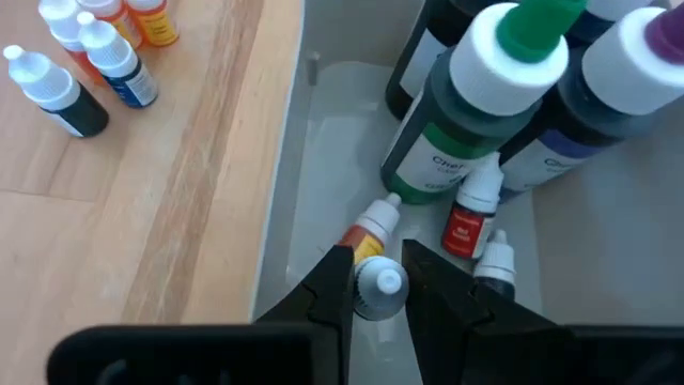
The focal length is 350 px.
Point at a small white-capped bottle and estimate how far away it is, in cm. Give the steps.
Location: (112, 57)
Endpoints: (99, 71), (130, 46)
Apparent span = √((130 - 99)² + (71 - 46)²) = 40 px
True span ≈ 1.7 cm
Depth = focal length × true span / apparent span = 350 × 1.7 / 40 = 14.9 cm
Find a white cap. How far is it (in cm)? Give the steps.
Location: (381, 282)
Endpoints: (381, 256), (381, 319)
Apparent span = 319 - 256 = 63 px
True span ≈ 1.6 cm
Depth = focal length × true span / apparent span = 350 × 1.6 / 63 = 8.9 cm
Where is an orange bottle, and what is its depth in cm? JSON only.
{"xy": [160, 35], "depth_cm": 18.1}
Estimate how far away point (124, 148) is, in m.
0.17
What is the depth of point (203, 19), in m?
0.20
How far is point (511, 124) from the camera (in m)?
0.10
